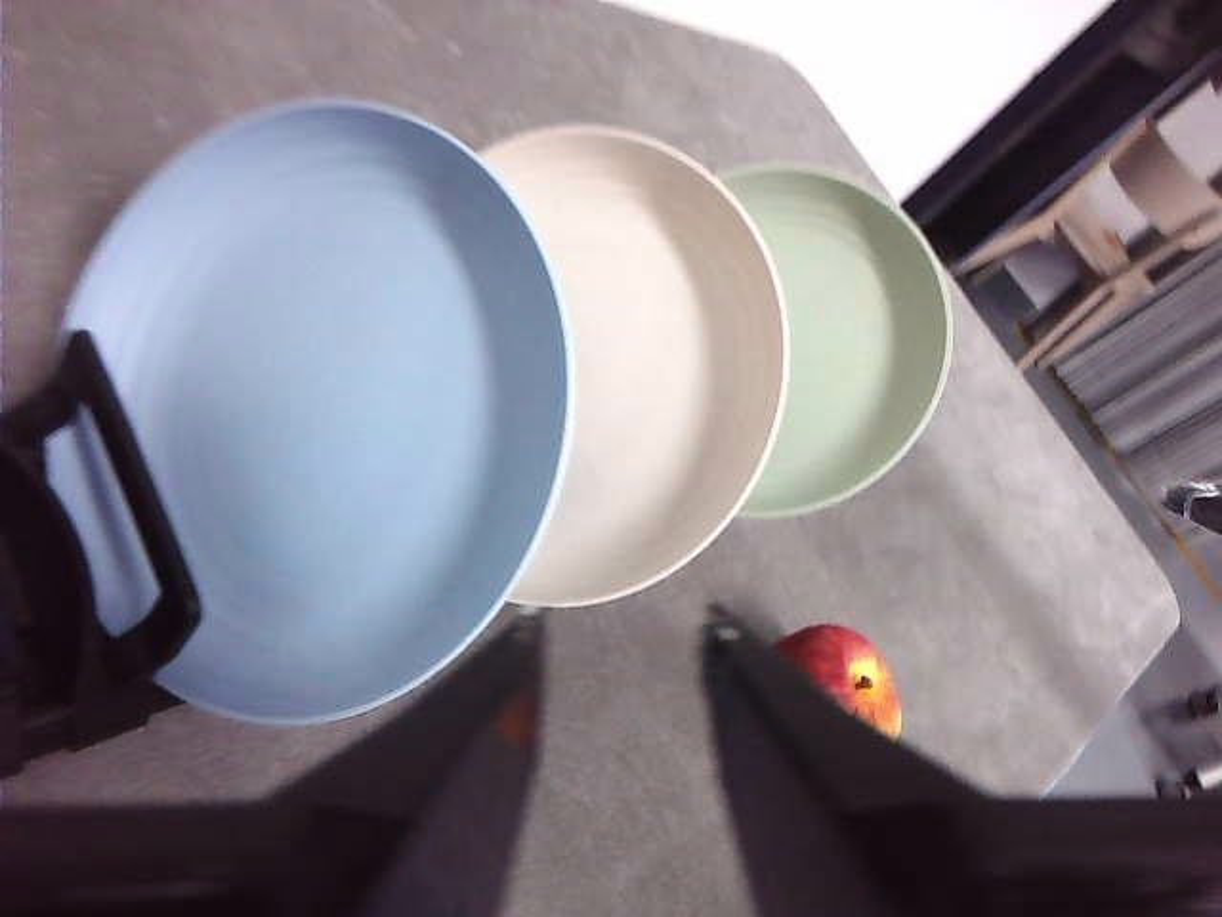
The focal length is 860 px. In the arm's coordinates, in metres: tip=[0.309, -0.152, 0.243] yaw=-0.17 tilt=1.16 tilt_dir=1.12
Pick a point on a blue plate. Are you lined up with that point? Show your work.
Blue plate: pixel (319, 306)
Going straight down, the gripper lands: below the picture
Gap right in the picture ≈ -0.050 m
Gap up in the picture ≈ 0.180 m
Picture right, in the arm's axes = (cos(yaw), sin(yaw)) = (cos(-0.17), sin(-0.17)) = (0.986, -0.169)
Picture up, in the arm's axes = (-sin(yaw), cos(yaw)) = (0.169, 0.986)
Move = gap right × picture right + gap up × picture up = -0.050 × (0.986, -0.169) + 0.180 × (0.169, 0.986) = (-0.019, 0.186) m
New position = tip + move = (0.309, -0.152) + (-0.019, 0.186) = (0.290, 0.034) m
Length of the move = √((-0.019)² + 0.186²) = 0.187 m
Lined up (within 0.02 m)? 0.187 ≥ 0.02, so no
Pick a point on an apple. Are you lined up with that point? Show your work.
Apple: pixel (833, 654)
Going straight down, the gripper lands: below the picture
Gap right in the picture ≈ 0.225 m
Gap up in the picture ≈ 0.141 m
Picture right, in the arm's axes = (cos(yaw), sin(yaw)) = (cos(-0.17), sin(-0.17)) = (0.986, -0.169)
Picture up, in the arm's axes = (-sin(yaw), cos(yaw)) = (0.169, 0.986)
Move = gap right × picture right + gap up × picture up = 0.225 × (0.986, -0.169) + 0.141 × (0.169, 0.986) = (0.246, 0.101) m
New position = tip + move = (0.309, -0.152) + (0.246, 0.101) = (0.555, -0.051) m
Length of the move = √(0.246² + 0.101²) = 0.266 m
Lined up (within 0.02 m)? 0.266 ≥ 0.02, so no
